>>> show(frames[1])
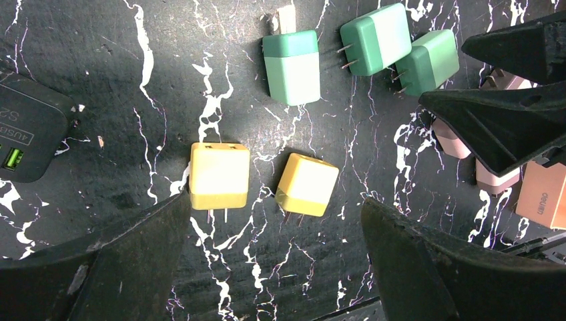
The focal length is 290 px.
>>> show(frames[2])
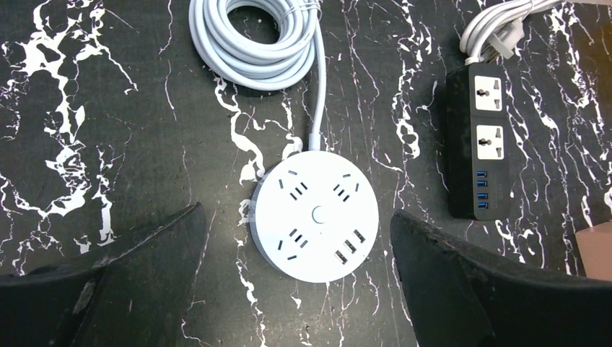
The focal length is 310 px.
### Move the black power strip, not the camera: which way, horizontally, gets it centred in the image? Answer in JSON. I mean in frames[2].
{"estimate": "left"}

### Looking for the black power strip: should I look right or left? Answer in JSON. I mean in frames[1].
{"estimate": "left"}

